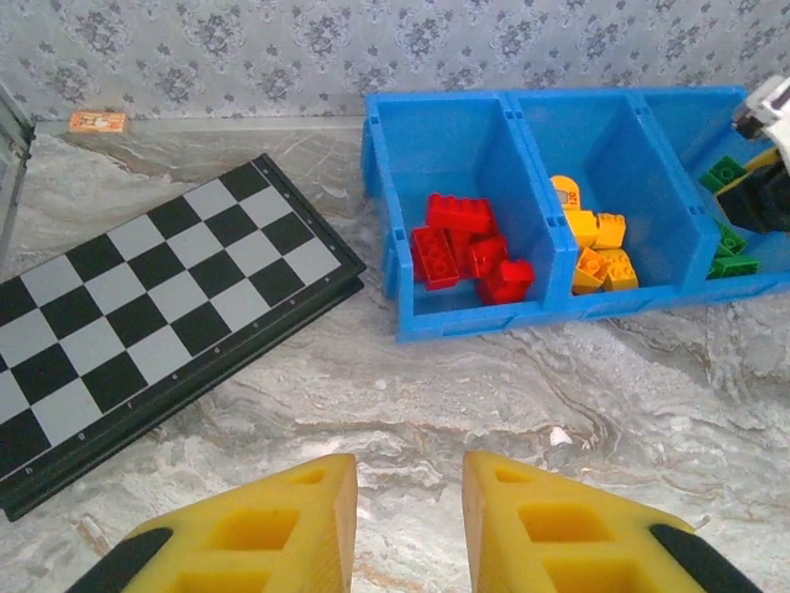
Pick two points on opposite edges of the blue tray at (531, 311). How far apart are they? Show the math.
Physical size ≈ 25.2 cm
Opposite edges: (564, 90), (587, 319)
Size in the image = √((587 - 564)² + (319 - 90)²) = 230 px
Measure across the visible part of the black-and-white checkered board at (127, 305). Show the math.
Physical size ≈ 18.0 cm
Opposite edges: (86, 243), (191, 400)
Size in the image = √((191 - 86)² + (400 - 243)²) = 189 px
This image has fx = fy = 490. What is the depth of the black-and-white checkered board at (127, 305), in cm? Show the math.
Depth = focal length × physical size / size in the image = 490 × 18.0 / 189 = 46.7 cm
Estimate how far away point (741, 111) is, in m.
0.414
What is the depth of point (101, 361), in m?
0.406
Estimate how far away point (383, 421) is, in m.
0.454
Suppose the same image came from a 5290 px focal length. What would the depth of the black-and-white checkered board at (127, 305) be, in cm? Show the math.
Depth = focal length × physical size / size in the image = 5290 × 18.0 / 189 = 503.8 cm
